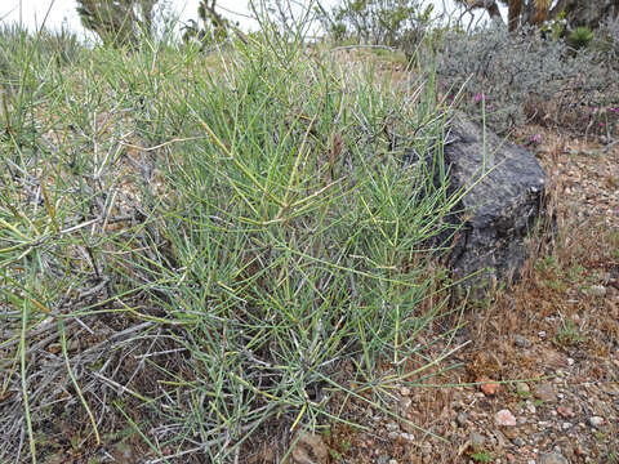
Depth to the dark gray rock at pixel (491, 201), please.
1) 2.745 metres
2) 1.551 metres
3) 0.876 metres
2
